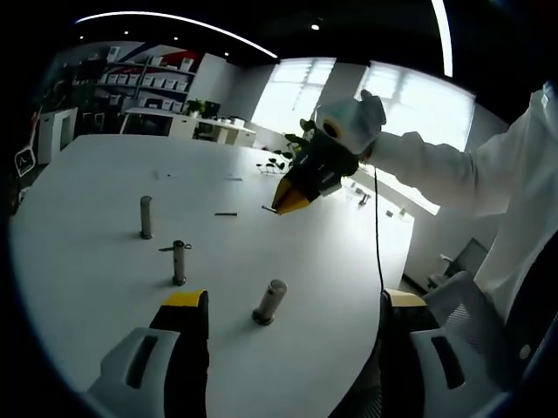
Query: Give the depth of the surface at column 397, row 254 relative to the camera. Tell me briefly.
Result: It's about 555 mm away.
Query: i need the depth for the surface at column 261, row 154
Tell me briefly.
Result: Close to 1209 mm.
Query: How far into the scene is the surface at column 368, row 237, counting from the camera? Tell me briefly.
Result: The depth is 595 mm.
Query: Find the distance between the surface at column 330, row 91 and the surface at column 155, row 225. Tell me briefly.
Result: Roughly 3213 mm in a straight line.
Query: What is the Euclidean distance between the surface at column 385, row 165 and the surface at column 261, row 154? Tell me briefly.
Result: About 1068 mm apart.
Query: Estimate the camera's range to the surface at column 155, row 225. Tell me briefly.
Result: Roughly 255 mm.
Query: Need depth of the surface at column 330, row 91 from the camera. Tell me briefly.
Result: Around 2550 mm.
